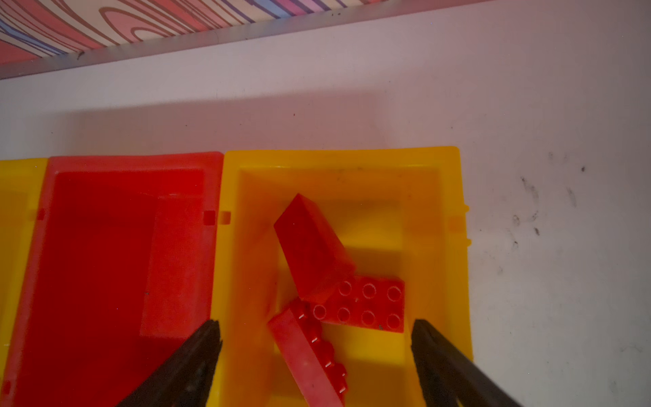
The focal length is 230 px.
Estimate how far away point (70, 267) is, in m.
0.153
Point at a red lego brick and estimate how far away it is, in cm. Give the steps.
Pixel: (308, 353)
Edge pixels: (289, 368), (332, 346)
Apparent size = √((332 - 289)² + (368 - 346)²) = 48 px
Real size ≈ 3.1 cm
Depth = focal length · real size / apparent size = 230 · 3.1 / 48 = 14.9 cm
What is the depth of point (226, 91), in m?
0.227
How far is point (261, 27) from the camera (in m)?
0.249
